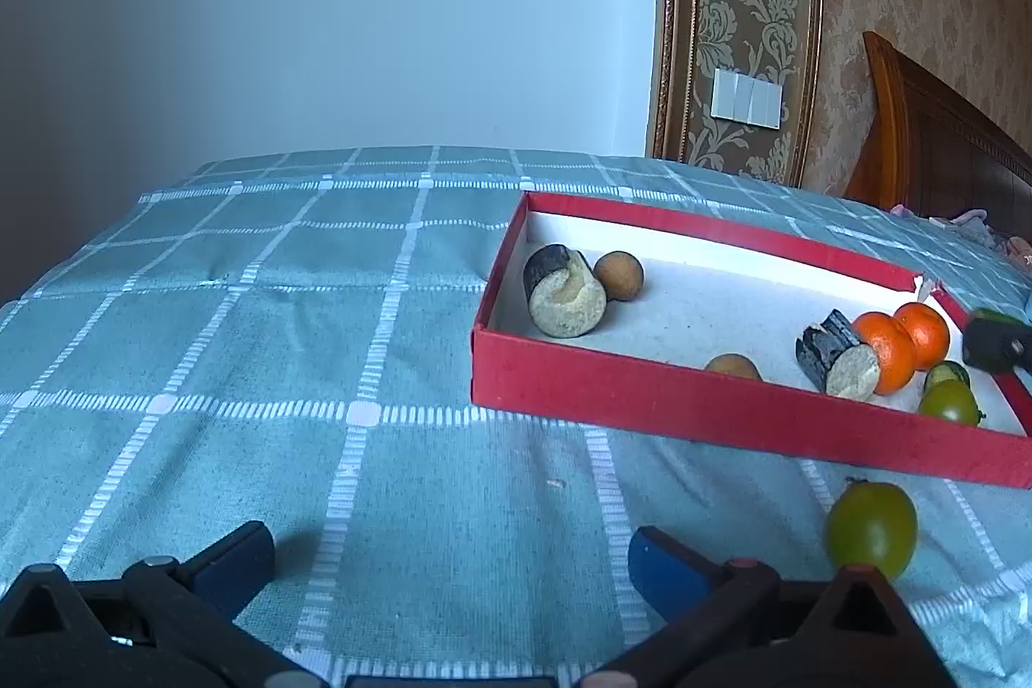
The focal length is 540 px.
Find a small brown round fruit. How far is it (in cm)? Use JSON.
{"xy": [622, 275], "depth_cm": 26.5}
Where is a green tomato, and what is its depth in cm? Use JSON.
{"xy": [871, 527], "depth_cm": 12.8}
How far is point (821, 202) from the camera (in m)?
0.552
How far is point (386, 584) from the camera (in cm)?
14.8
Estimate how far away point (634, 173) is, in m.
0.532
